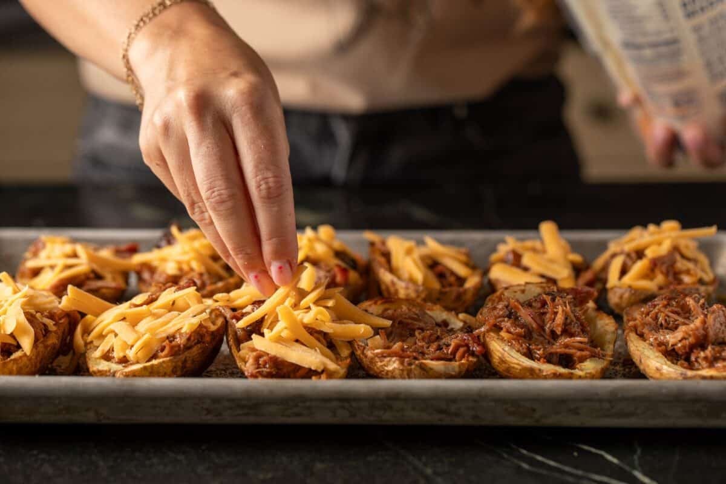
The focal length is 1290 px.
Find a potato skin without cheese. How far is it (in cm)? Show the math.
Pixel: (547, 371)
Edges: (483, 334), (613, 349)
Size in the image = √((613 - 483)² + (349 - 334)²) = 131 px
Physical size ≈ 6.3 cm
Depth = focal length · physical size / size in the image = 1290 · 6.3 / 131 = 62.0 cm
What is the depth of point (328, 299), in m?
0.634
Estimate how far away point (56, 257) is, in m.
0.719
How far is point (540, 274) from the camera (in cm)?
71.3
